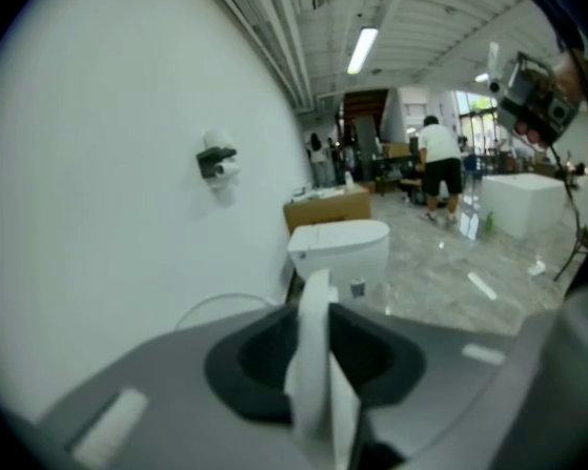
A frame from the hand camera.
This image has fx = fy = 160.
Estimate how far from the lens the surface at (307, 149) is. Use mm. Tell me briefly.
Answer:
In camera coordinates, the surface at (307, 149) has a depth of 3922 millimeters.
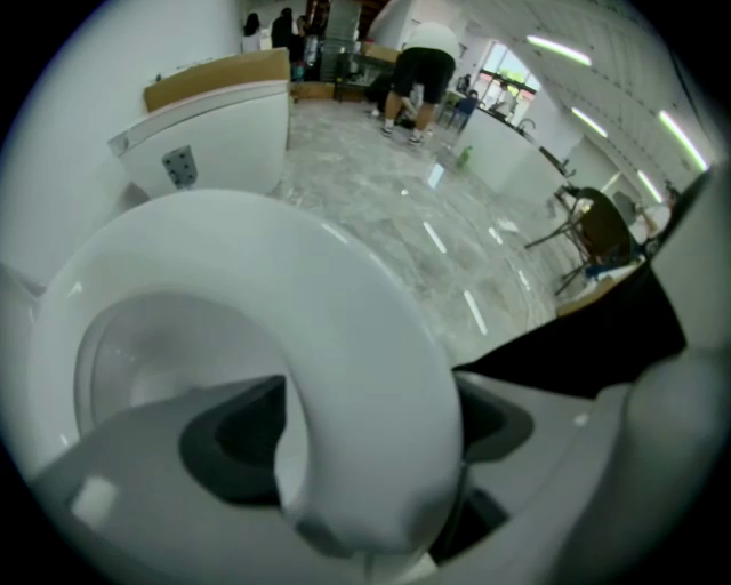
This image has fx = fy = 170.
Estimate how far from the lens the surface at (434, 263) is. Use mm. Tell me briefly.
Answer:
In camera coordinates, the surface at (434, 263) has a depth of 685 millimeters.
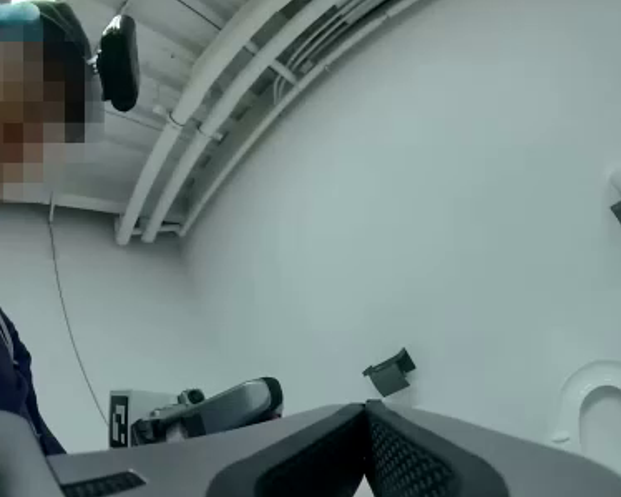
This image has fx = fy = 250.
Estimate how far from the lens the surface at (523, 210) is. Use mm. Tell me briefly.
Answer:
In camera coordinates, the surface at (523, 210) has a depth of 673 millimeters.
